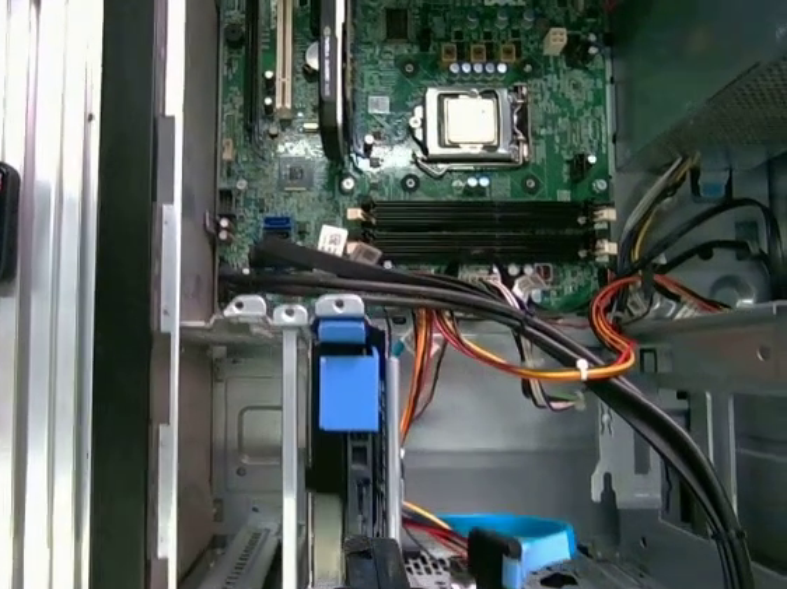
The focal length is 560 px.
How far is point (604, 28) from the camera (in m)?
0.356
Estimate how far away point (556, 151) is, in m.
0.347
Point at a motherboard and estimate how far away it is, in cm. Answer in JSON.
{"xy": [409, 133], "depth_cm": 34.8}
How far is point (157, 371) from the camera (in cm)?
18.6
